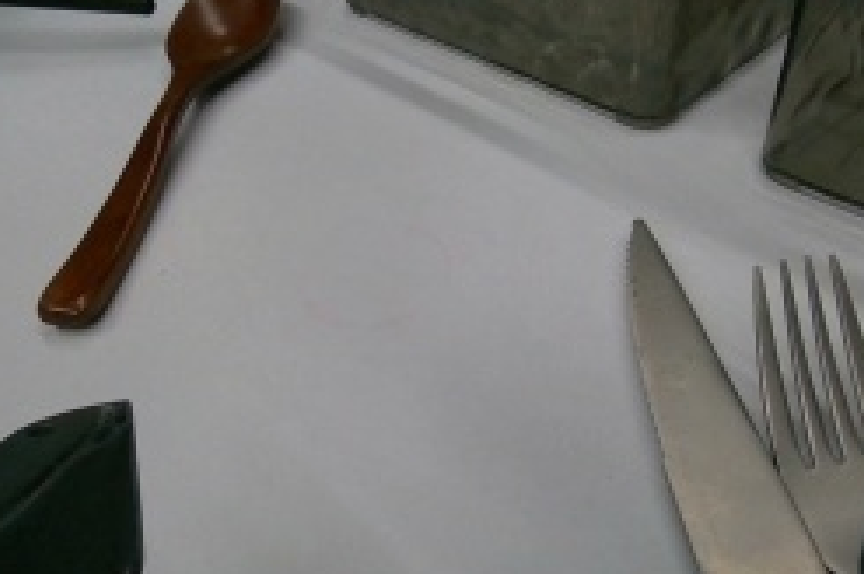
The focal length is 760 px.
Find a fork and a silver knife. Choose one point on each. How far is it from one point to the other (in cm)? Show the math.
Fork: at (827, 428), depth: about 15.1 cm
Silver knife: at (753, 554), depth: about 13.4 cm
Gap in the image plane: about 3.0 cm
Depth gap = 15.1 - 13.4 = 1.7 cm
Straight-line distance = sqrt(gap in the image plane^2 + depth gap^2) = sqrt(3.0^2 + 1.7^2) = 3.4 cm
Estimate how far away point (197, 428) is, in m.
0.172
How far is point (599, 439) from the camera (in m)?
0.157
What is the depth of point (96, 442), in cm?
7.8
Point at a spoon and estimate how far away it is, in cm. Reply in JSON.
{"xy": [225, 22], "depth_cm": 27.0}
